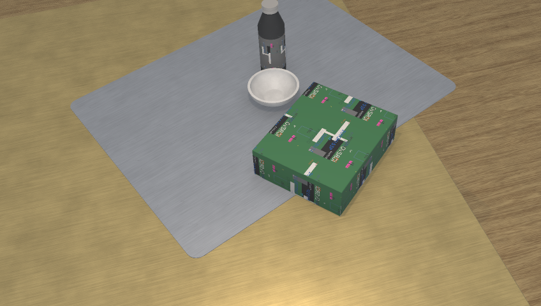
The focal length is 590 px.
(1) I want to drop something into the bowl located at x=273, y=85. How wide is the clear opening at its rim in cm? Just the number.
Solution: 8.6
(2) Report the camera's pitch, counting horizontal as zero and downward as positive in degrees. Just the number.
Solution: 49
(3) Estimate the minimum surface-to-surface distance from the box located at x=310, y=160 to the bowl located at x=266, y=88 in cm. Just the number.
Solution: 2.8
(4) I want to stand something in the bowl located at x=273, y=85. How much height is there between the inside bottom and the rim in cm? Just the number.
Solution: 2.8
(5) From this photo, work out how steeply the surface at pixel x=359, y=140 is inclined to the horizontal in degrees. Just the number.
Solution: 0
